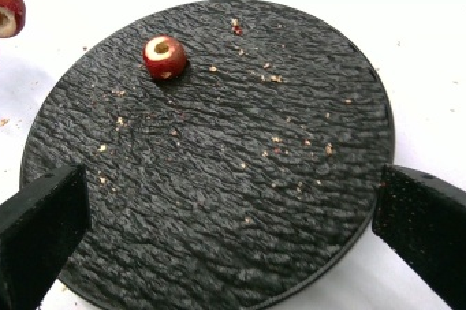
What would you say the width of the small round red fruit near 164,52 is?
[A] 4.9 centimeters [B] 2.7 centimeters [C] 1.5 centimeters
B
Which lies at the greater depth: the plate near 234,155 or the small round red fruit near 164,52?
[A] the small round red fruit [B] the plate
A
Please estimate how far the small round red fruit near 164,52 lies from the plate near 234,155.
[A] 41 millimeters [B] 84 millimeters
B
